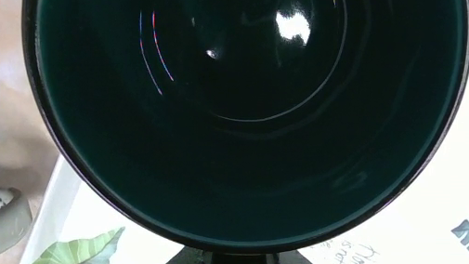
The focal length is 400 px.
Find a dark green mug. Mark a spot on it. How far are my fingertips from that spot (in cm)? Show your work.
Where the fingertips would meet: at (241, 228), depth ~ 14.9 cm
Dark green mug: at (250, 75), depth ~ 14.9 cm
Ahead = object depth - fingertip depth = 14.9 - 14.9 = 0.0 cm
Right of the fingertips ~ 0.3 cm
Down from the fingertips ~ -5.6 cm
Distance = sqrt(ahead**2 + right**2 + down**2) = sqrt(0.0**2 + 0.3**2 + (-5.6)**2) = 5.6 cm
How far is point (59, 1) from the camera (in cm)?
9.1
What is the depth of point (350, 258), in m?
0.232
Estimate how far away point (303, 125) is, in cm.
14.3
